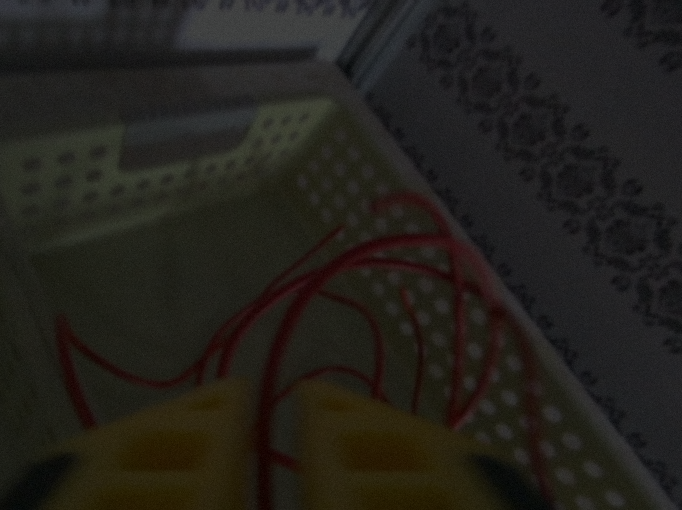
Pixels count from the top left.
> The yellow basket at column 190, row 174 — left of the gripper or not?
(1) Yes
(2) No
1
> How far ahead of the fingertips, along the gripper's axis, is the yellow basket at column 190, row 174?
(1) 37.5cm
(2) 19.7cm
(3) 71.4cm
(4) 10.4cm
2
